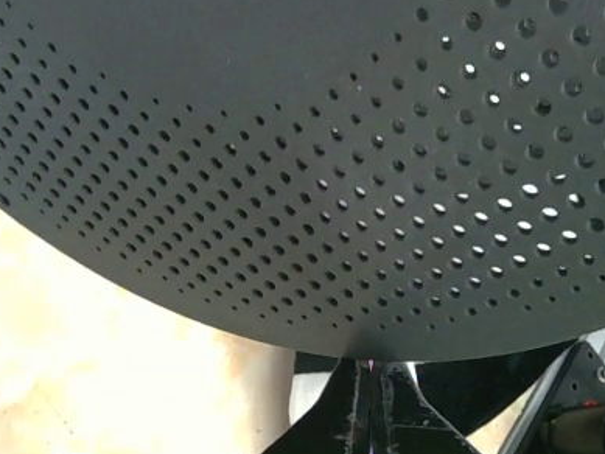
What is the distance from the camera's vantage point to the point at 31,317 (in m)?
0.354

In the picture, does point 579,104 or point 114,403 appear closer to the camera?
point 579,104

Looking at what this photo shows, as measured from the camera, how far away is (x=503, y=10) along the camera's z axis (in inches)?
3.03

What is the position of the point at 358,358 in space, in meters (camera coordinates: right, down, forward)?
(0.011, 0.024, 0.122)

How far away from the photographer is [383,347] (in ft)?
0.381

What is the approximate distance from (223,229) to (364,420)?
0.043m

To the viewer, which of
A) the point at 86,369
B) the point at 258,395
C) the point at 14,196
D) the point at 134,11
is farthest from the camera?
the point at 258,395

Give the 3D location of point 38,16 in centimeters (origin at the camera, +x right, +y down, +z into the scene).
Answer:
(-4.2, -3.3, 11.4)

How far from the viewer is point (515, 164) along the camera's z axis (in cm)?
8.6

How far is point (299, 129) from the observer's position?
101mm

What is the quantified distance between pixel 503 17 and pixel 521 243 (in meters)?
0.031

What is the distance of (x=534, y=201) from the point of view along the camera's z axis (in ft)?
0.286

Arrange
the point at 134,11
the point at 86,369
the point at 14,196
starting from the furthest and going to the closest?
the point at 86,369, the point at 14,196, the point at 134,11

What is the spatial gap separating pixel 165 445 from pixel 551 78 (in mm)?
337

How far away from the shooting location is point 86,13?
0.359ft

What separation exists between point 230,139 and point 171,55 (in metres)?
0.015

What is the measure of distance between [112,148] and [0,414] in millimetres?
261

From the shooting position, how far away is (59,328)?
0.360 m

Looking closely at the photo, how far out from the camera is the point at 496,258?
0.094 metres

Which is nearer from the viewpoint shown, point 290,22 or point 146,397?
point 290,22

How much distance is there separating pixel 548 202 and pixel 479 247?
1.4cm

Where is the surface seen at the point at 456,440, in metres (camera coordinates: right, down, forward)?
(0.020, 0.028, 0.085)

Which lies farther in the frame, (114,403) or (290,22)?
(114,403)
